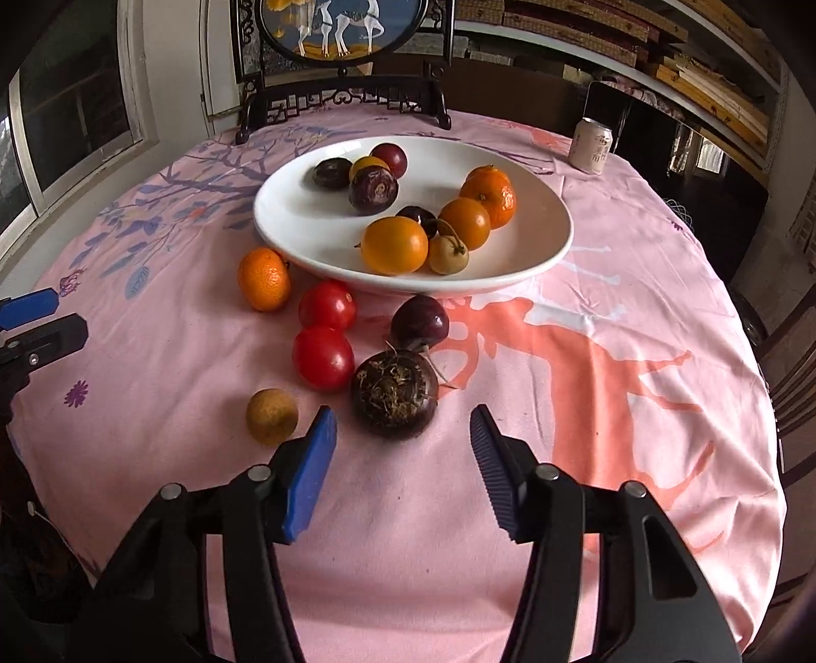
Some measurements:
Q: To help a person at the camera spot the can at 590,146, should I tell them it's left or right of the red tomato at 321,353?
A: Right
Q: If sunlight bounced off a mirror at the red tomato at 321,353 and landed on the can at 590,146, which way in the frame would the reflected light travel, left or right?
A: Right
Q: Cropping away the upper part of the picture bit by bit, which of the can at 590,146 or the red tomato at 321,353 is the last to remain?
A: The red tomato
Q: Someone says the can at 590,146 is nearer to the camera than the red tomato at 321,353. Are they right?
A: No
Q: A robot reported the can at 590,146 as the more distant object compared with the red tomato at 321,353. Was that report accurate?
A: Yes
